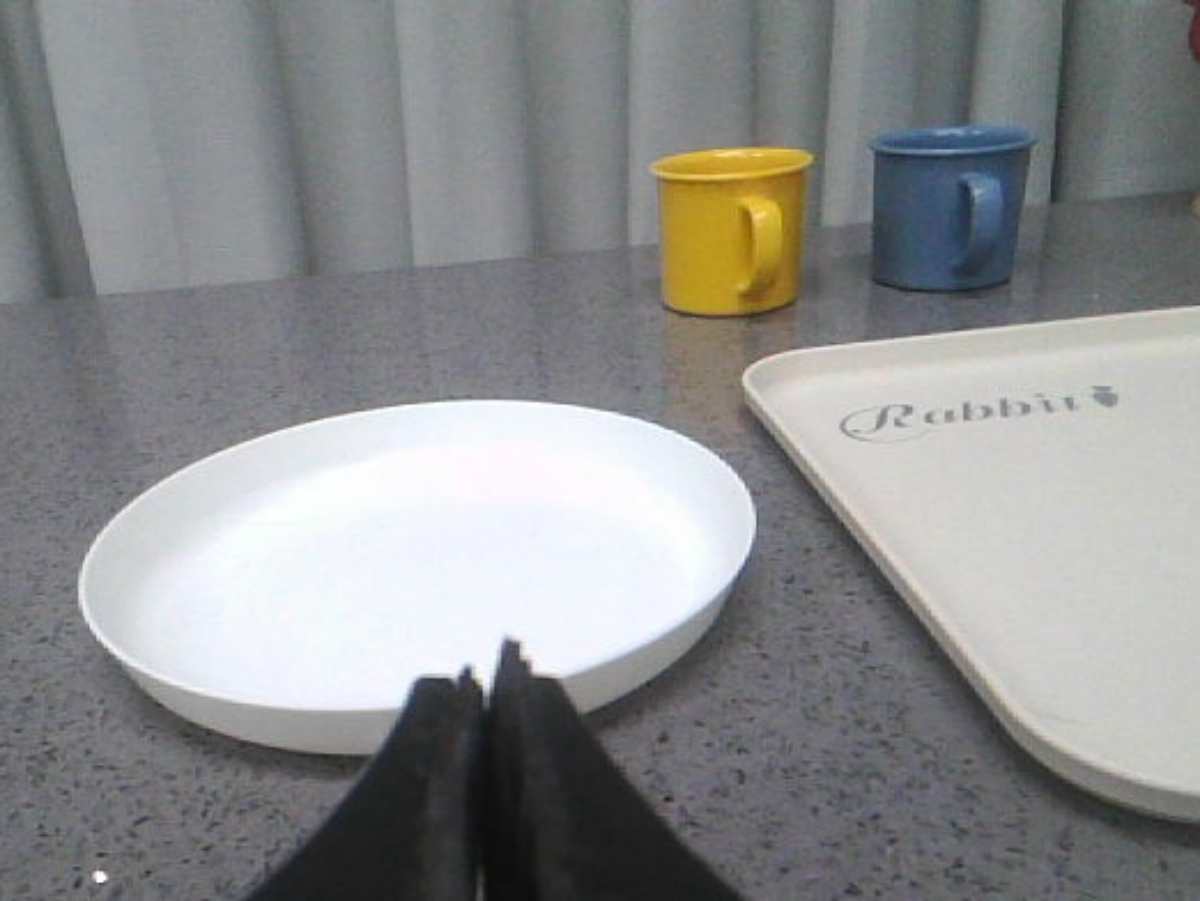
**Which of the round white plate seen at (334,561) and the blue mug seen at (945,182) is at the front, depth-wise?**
the round white plate

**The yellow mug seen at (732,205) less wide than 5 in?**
yes

